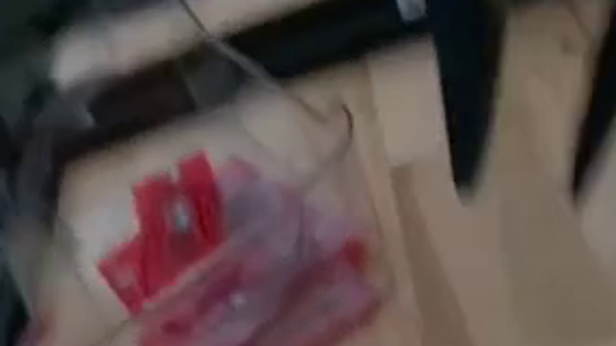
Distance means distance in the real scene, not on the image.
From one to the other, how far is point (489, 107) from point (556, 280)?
17.8cm

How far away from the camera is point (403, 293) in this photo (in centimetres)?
36.0

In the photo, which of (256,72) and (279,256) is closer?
(279,256)

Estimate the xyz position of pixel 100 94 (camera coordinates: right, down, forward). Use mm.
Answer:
(-165, -61, 585)

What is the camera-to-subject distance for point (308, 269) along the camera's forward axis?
35.6 centimetres

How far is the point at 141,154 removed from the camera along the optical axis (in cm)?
53.5

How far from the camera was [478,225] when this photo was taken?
372 millimetres

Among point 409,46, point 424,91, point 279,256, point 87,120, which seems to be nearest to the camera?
point 279,256

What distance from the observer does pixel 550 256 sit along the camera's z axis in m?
0.342

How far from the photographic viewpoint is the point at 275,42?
1.790 ft

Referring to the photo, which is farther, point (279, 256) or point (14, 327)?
point (14, 327)

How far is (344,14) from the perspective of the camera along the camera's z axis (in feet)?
1.765

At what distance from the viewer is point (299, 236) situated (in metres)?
0.368

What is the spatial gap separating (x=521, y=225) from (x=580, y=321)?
0.217ft

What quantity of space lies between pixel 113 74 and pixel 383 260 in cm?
32.5

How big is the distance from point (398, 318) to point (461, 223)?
0.217ft

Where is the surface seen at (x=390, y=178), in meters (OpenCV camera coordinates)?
(0.050, 0.004, 0.423)

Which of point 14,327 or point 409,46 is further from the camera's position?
point 409,46

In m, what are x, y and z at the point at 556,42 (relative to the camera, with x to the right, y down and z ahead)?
(0.160, -0.083, 0.454)

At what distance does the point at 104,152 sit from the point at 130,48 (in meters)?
0.112

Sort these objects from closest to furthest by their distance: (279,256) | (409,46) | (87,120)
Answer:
(279,256) → (409,46) → (87,120)

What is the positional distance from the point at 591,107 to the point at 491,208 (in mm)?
215

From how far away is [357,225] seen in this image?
39.1 centimetres
